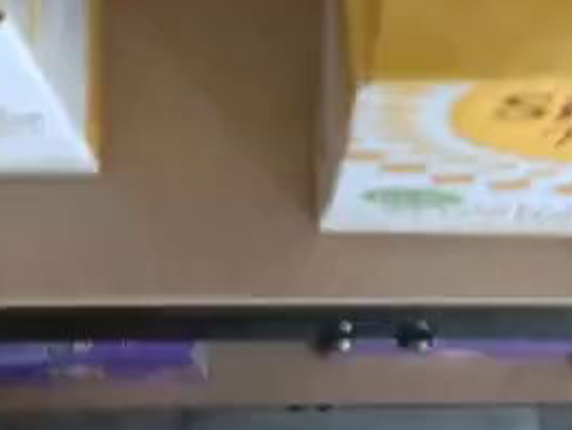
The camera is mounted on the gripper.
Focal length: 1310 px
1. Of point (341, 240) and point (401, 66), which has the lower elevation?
Point (341, 240)
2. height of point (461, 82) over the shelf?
Approximately 13.1 centimeters
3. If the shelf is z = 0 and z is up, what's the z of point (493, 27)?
Approximately 13.3 centimeters
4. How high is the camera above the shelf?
Approximately 29.7 centimeters
